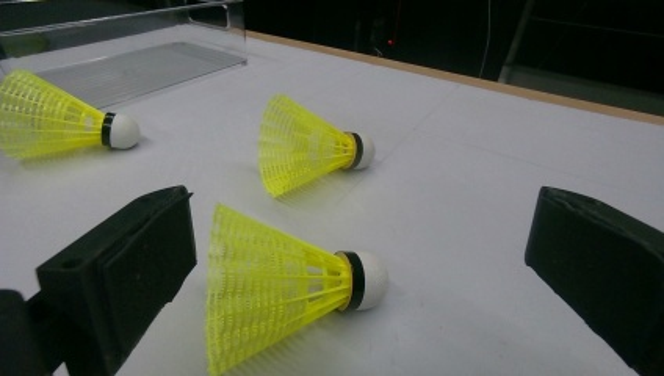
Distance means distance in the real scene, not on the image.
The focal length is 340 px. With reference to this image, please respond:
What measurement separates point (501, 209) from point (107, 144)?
287 millimetres

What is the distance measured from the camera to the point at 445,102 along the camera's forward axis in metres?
0.368

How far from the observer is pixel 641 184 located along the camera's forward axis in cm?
25.8

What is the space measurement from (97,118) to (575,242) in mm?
292

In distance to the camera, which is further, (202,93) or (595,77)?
(595,77)

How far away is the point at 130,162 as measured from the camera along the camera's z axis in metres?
0.253

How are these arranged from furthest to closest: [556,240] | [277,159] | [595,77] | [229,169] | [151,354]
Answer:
[595,77] > [229,169] > [277,159] > [151,354] > [556,240]

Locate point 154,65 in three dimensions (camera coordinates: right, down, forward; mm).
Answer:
(-183, -127, 350)

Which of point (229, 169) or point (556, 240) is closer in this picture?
point (556, 240)

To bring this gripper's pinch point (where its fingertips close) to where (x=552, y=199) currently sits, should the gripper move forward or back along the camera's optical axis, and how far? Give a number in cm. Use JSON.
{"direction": "back", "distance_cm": 3.2}

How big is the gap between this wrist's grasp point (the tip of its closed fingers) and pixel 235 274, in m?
0.047

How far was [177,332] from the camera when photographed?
0.148 meters

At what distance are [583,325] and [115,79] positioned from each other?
40.2cm

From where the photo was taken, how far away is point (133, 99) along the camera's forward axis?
0.343m

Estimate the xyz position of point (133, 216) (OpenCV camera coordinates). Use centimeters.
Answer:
(-3.9, 0.6, 6.8)

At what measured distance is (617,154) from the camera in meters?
0.293

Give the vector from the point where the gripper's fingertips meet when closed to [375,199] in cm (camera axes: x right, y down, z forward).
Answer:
(2.0, 0.2, 11.6)

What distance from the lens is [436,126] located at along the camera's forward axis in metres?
0.321

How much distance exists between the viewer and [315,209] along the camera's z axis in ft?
0.720

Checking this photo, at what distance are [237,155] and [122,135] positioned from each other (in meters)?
0.086

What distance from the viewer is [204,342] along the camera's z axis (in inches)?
5.73

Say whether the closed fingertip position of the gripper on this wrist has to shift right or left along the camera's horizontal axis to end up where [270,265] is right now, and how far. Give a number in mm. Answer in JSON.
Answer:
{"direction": "left", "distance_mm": 31}

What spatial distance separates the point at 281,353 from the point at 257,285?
0.145ft

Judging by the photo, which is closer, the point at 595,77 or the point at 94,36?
the point at 94,36

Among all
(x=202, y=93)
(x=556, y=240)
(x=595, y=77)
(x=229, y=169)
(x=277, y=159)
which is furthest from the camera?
(x=595, y=77)

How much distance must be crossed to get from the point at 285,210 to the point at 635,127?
360mm

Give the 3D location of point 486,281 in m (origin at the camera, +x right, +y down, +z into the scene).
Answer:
(0.081, 0.049, 0.178)
